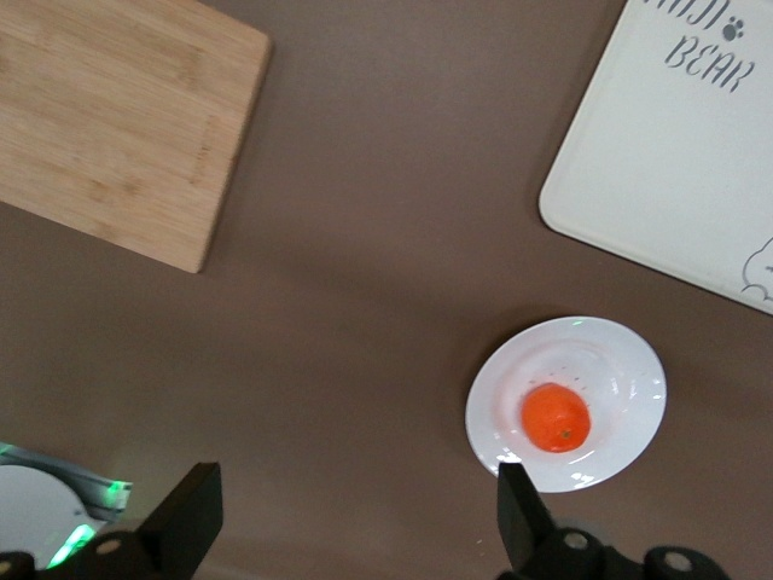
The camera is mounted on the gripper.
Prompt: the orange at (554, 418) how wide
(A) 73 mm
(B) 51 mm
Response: A

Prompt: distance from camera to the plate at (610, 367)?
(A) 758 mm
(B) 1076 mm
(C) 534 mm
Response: C

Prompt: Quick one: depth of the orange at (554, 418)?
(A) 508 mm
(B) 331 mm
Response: A

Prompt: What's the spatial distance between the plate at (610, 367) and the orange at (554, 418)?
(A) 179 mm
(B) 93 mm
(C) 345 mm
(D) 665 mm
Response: B

